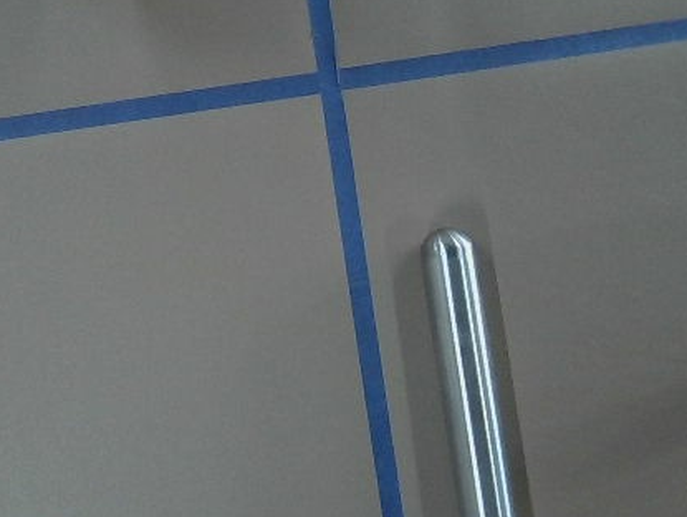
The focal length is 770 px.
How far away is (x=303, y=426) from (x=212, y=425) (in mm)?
42

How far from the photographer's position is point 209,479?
34.9 centimetres

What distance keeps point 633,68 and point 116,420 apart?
0.929 ft

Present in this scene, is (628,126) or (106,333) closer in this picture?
(106,333)

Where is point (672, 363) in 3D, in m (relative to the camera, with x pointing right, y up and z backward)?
(0.152, -0.049, -0.372)

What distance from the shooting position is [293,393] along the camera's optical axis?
0.352 metres

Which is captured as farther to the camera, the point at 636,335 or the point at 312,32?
the point at 636,335

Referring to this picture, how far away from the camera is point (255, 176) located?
0.343 m

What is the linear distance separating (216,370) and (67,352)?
67 mm

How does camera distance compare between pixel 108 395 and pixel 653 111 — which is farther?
pixel 653 111

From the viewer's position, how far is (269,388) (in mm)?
350

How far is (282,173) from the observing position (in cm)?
34.5

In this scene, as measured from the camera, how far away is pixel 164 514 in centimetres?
34.8

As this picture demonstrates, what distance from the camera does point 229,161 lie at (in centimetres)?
34.2

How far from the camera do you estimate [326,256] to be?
0.350m

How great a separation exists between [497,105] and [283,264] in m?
0.120

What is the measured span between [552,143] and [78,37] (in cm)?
21.8

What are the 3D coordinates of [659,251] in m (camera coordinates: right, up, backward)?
(0.145, 0.004, -0.368)

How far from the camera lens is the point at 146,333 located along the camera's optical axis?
342 mm

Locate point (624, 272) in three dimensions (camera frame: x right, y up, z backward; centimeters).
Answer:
(12.9, -0.6, -36.7)

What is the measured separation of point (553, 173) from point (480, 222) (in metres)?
0.040
